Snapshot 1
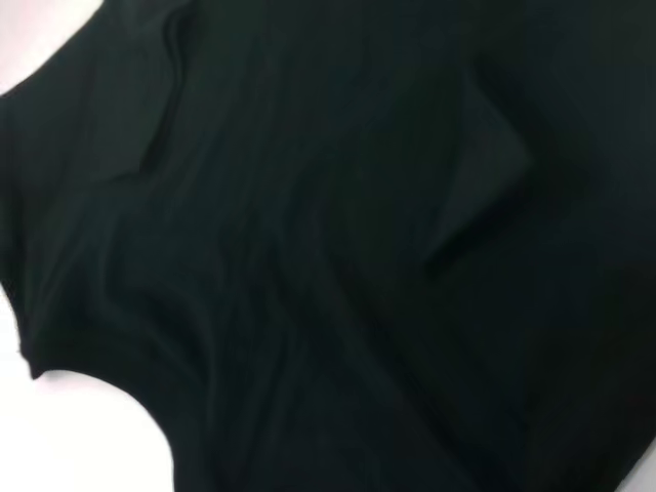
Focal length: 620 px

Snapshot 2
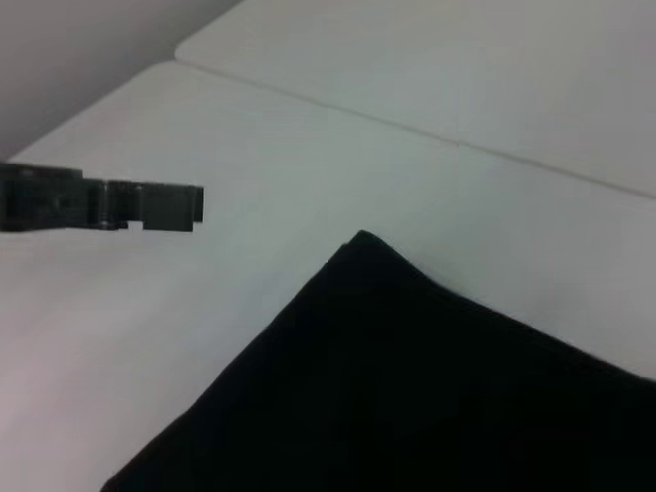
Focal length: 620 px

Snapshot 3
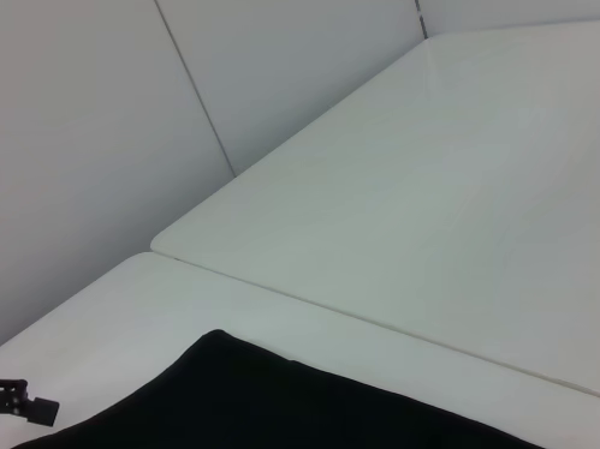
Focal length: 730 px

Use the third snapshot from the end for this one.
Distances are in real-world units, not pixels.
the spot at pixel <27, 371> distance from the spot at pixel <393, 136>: 11.2 inches
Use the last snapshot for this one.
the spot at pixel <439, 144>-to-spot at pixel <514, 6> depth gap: 7.8 inches
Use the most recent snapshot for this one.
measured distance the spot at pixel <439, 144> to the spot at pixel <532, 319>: 13.5 inches
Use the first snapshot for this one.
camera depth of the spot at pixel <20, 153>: 19.5 inches
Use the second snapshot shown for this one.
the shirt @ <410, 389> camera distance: 11.2 inches
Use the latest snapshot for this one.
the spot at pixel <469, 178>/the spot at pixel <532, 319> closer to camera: The spot at pixel <532, 319>
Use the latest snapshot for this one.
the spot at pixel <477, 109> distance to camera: 34.4 inches
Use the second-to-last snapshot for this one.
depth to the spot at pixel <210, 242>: 16.5 inches
